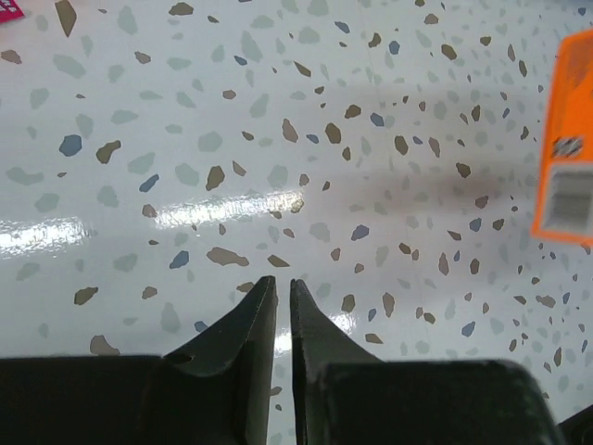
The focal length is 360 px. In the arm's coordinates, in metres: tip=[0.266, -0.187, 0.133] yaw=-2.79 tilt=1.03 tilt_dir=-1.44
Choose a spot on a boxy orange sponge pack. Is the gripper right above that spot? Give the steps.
Boxy orange sponge pack: at (562, 220)
Spot straight below the gripper: (229, 283)
Error right in the picture ≈ 0.141 m
Error up in the picture ≈ 0.032 m
Picture right, in the arm's axes = (cos(yaw), sin(yaw)) = (cos(-2.79), sin(-2.79)) = (-0.939, -0.344)
Picture up, in the arm's axes = (-sin(yaw), cos(yaw)) = (0.344, -0.939)
Move = error right × picture right + error up × picture up = 0.141 × (-0.939, -0.344) + 0.032 × (0.344, -0.939) = (-0.121, -0.079) m
New position = tip + move = (0.266, -0.187) + (-0.121, -0.079) = (0.145, -0.266) m
Distance to move = √((-0.121)² + (-0.079)²) = 0.145 m
Lined up (within 0.02 m)? 0.145 ≥ 0.02, so no
